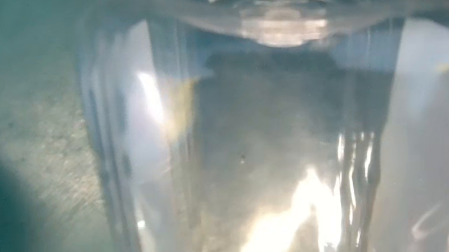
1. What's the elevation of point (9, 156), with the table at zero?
around 0.0 cm
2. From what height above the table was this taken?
around 10.1 cm
